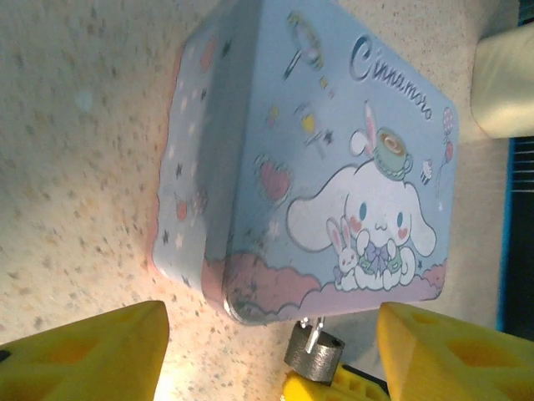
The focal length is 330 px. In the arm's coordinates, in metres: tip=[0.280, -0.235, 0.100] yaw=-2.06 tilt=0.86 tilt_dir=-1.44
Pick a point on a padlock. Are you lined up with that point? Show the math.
Padlock: at (314, 351)
Spot straight below the gripper: (231, 303)
Gap right in the image: about 0.083 m
Gap up in the image: about -0.056 m
Image right, in the arm's axes = (cos(yaw), sin(yaw)) = (cos(-2.06), sin(-2.06)) = (-0.470, -0.883)
Image up, in the arm's axes = (-sin(yaw), cos(yaw)) = (0.883, -0.470)
Move = gap right * image right + gap up * image up = 0.083 * (-0.470, -0.883) + (-0.056) * (0.883, -0.470) = (-0.088, -0.047) m
Goal = tip + move = (0.280, -0.235) + (-0.088, -0.047) = (0.192, -0.282) m
Length of the move = sqrt((-0.088)^2 + (-0.047)^2) = 0.100 m
Lined up (within 0.02 m)? 0.100 >= 0.02, so no
